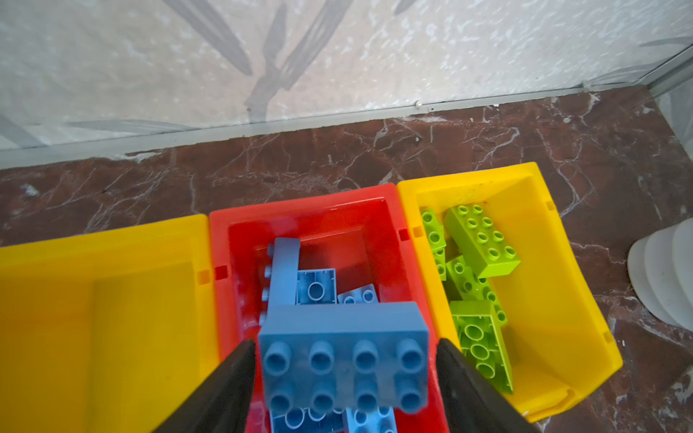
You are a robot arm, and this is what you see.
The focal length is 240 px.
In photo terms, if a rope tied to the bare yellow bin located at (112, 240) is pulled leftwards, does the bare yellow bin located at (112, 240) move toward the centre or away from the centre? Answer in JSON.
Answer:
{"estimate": "away from the centre"}
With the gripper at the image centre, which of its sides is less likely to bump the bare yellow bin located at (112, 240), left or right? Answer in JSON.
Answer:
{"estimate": "right"}
